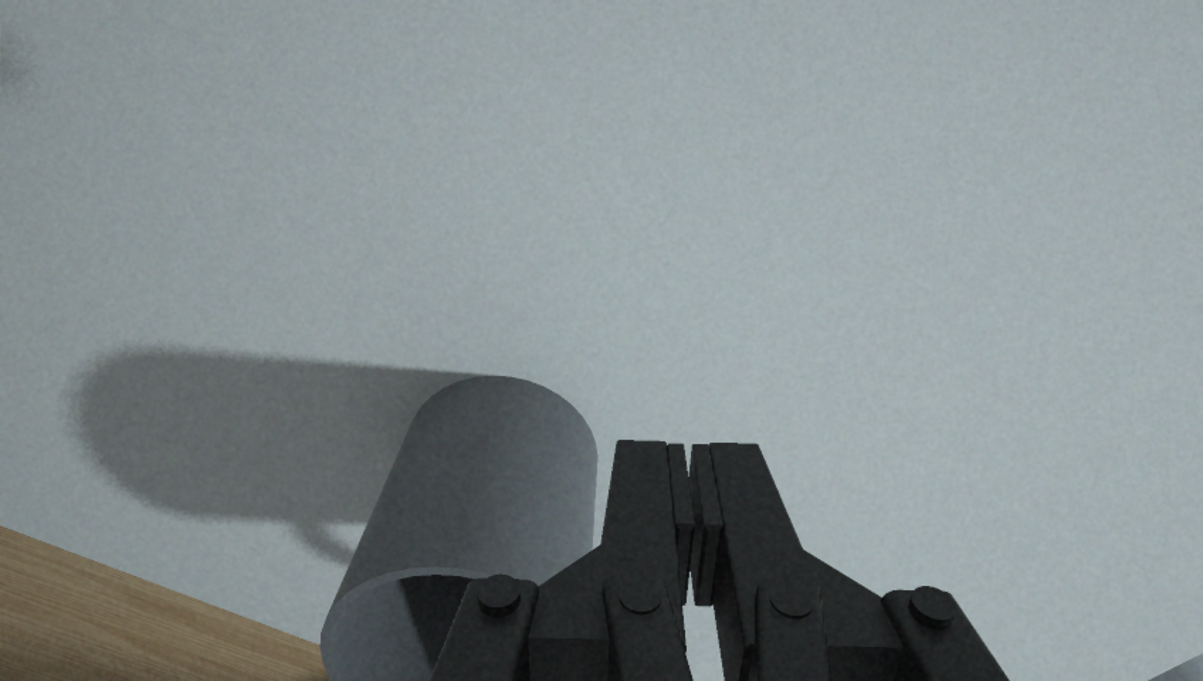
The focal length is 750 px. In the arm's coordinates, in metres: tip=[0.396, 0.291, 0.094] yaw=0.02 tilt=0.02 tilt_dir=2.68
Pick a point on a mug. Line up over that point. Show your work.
Mug: pixel (464, 515)
Going straight down, the gripper lands at: (652, 169)
Gap right in the picture ≈ -0.054 m
Gap up in the picture ≈ -0.085 m
Picture right, in the arm's axes = (cos(yaw), sin(yaw)) = (cos(0.02), sin(0.02)) = (1.000, 0.020)
Picture up, in the arm's axes = (-sin(yaw), cos(yaw)) = (-0.020, 1.000)
Move = gap right × picture right + gap up × picture up = -0.054 × (1.000, 0.020) + (-0.085) × (-0.020, 1.000) = (-0.052, -0.086) m
Target = tip + move = (0.396, 0.291) + (-0.052, -0.086) = (0.344, 0.205) m
Length of the move = √((-0.052)² + (-0.086)²) = 0.100 m
Lined up already (within 0.02 m)? 0.100 ≥ 0.02, so no
